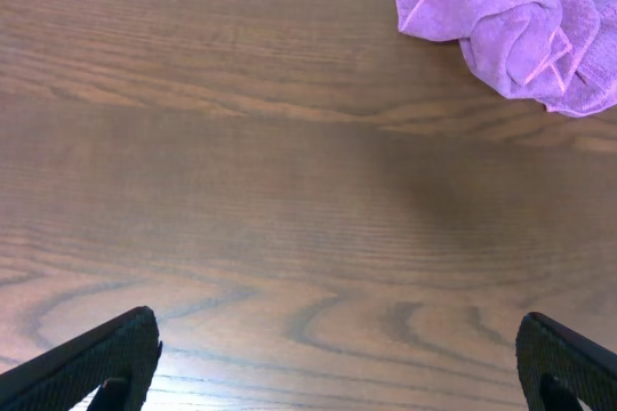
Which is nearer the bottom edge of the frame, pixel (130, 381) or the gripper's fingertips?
pixel (130, 381)

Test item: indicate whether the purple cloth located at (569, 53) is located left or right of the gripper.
right

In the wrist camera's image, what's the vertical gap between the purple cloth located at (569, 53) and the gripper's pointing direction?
0.05 m up

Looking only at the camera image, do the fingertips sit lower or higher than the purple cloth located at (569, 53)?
lower

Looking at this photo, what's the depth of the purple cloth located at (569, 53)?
approx. 0.40 m

